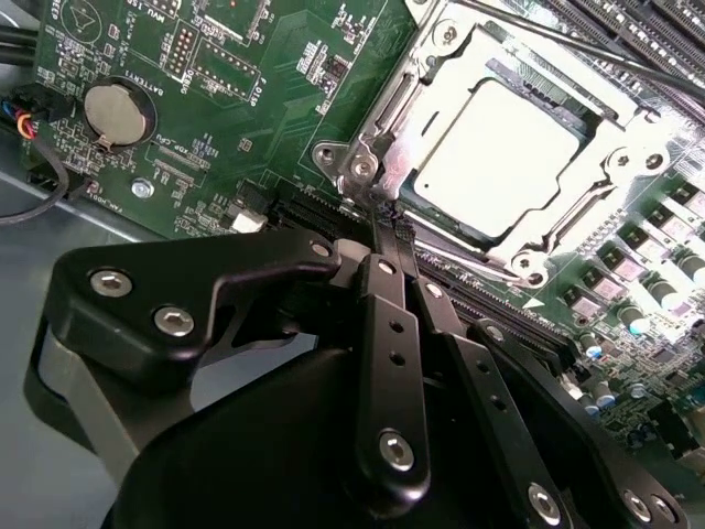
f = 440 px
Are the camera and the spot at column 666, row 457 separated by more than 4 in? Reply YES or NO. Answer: YES.
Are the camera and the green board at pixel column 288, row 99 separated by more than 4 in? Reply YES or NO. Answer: YES.
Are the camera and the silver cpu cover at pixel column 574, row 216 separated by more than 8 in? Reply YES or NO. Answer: NO.
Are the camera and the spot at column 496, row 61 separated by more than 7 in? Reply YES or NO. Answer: NO.
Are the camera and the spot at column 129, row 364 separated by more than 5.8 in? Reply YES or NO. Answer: NO.
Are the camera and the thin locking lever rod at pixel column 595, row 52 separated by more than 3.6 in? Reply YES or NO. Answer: YES.
